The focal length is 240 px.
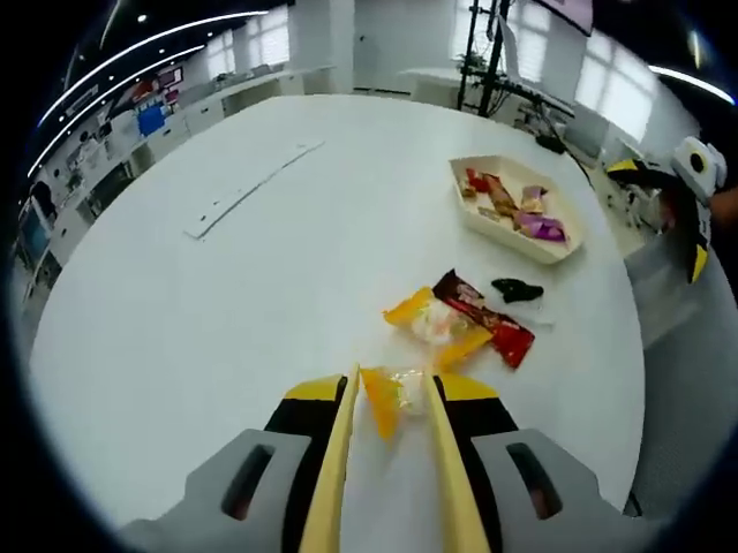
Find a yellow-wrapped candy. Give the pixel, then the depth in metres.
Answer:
(394, 393), 0.134 metres

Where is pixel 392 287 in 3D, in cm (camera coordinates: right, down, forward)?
(0.5, 1.2, 21.1)

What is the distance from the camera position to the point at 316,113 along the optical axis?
1.787 feet

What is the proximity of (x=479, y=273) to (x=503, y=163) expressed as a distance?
23.1cm

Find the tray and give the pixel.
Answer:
[514, 232]

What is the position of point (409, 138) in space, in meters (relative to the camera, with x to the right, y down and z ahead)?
(0.045, -0.262, 0.423)

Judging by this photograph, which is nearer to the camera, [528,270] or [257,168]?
[528,270]

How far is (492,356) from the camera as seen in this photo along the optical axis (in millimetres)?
172

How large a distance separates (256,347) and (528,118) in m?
4.421

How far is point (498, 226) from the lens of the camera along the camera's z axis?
0.224 m

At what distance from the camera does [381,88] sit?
3661mm

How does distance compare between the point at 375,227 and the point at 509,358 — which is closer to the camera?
the point at 509,358

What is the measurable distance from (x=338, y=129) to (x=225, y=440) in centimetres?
54.5

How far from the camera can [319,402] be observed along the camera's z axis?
79 millimetres

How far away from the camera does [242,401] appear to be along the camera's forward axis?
14.0 cm

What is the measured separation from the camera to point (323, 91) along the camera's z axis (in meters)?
3.129

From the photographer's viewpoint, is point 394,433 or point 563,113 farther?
point 563,113

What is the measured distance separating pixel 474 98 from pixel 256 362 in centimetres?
211.8

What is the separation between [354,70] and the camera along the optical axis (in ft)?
11.249
